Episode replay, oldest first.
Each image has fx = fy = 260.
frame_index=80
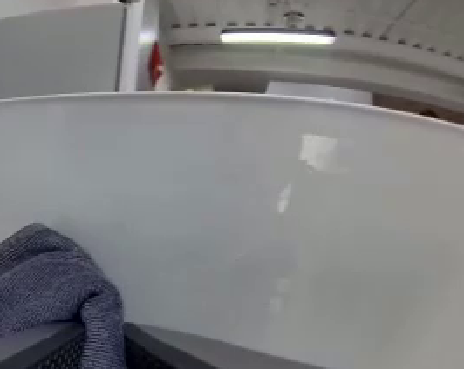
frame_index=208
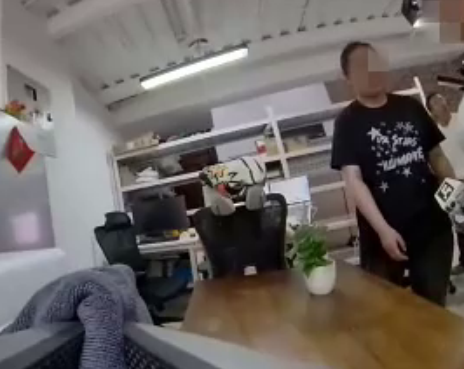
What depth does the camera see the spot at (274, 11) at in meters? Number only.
2.872
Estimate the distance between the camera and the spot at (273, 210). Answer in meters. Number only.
1.507
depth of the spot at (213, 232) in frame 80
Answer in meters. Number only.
0.112
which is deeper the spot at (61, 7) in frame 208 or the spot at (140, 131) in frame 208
spot at (140, 131) in frame 208
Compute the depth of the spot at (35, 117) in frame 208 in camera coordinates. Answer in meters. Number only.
1.373
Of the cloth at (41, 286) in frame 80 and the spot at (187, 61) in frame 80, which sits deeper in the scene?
spot at (187, 61) in frame 80
